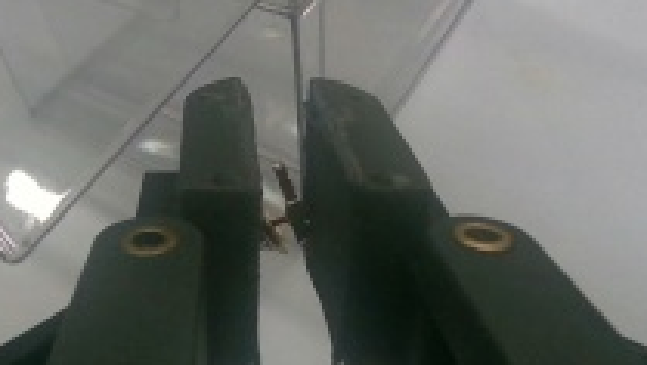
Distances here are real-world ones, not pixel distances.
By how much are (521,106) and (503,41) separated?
4.4 cm

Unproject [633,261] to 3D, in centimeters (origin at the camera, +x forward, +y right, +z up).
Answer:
(26.2, 11.0, -2.8)

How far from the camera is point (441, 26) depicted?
1.063 feet

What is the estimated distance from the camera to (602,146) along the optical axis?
11.67 inches

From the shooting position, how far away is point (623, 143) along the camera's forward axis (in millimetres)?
298

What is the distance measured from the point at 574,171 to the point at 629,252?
4.0cm

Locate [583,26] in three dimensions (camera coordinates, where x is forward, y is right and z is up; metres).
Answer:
(0.345, 0.125, 0.077)

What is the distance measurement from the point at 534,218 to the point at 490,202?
17 mm

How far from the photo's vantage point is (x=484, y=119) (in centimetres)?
30.7

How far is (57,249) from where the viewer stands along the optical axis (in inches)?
10.34

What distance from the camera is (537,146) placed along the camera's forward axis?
0.30 m

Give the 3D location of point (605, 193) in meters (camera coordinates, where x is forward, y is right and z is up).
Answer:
(0.281, 0.108, -0.004)

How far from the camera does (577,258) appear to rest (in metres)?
0.26

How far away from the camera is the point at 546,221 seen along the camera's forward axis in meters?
0.27

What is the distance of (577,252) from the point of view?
0.26 meters
